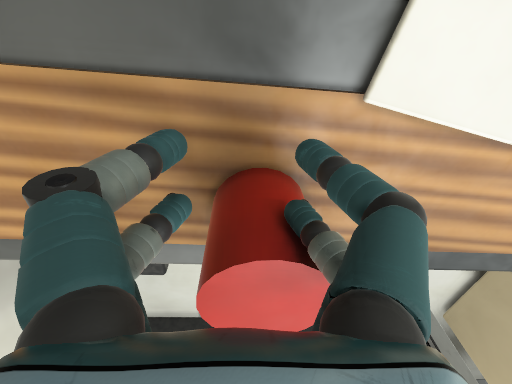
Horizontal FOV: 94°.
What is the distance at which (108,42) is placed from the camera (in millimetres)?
142

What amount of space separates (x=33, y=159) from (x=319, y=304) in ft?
0.736

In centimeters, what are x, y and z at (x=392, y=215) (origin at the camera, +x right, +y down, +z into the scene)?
(3.8, 0.7, 6.7)

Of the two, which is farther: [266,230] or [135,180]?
[266,230]

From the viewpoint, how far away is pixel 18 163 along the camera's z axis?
17.8cm

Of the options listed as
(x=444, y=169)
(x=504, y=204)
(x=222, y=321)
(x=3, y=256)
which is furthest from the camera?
(x=3, y=256)

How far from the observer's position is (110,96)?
0.153 meters

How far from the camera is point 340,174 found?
0.091 metres

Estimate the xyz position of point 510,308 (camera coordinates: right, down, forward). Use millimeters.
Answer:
(1424, 652, 1331)

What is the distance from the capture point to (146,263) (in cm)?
10.3

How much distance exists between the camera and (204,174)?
189 millimetres

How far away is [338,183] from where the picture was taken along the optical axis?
0.295ft

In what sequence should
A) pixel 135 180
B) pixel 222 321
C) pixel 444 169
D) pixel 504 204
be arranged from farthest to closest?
pixel 504 204 > pixel 444 169 > pixel 222 321 > pixel 135 180

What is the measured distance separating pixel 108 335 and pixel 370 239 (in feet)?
0.192

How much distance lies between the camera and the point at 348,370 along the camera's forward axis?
3.2cm

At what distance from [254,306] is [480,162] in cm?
21.0

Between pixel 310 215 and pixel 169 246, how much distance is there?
6.78 inches

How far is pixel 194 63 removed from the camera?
15.0 cm

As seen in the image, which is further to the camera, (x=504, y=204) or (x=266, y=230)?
(x=504, y=204)

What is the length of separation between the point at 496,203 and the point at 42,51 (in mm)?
369

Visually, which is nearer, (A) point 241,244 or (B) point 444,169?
(A) point 241,244

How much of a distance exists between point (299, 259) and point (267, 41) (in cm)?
12.8

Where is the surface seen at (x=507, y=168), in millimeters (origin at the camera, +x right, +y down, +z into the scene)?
(208, -19, 196)
